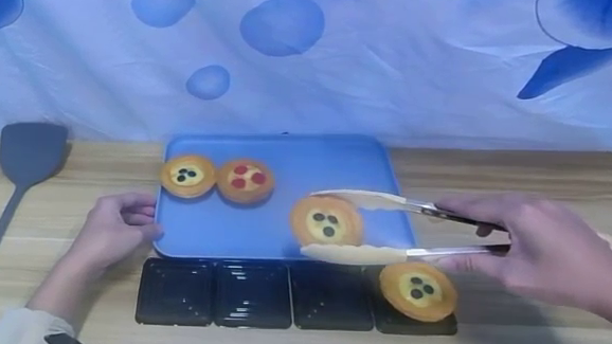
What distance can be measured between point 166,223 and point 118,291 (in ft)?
0.341

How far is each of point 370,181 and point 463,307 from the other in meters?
0.191

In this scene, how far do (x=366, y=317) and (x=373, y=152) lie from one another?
0.258 meters

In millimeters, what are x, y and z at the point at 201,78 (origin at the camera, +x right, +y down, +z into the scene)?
(-128, -129, 595)

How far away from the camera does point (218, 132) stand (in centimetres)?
69.3

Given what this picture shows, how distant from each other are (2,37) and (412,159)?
57.9cm

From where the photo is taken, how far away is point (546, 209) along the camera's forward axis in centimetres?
42.8

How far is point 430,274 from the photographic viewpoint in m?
0.551

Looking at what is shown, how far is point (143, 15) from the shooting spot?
500 mm

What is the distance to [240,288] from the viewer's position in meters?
0.547

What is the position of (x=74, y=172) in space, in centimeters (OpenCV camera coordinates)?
(-31.3, 0.3, 62.5)

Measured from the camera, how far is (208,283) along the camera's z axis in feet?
1.785

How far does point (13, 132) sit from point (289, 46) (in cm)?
39.4

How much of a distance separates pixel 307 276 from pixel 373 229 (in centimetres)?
11.4

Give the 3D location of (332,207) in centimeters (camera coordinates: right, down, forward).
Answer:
(2.5, 3.9, 51.4)

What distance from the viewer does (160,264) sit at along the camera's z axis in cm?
54.6

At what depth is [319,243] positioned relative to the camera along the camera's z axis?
47.7 cm

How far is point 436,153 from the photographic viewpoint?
0.770 m
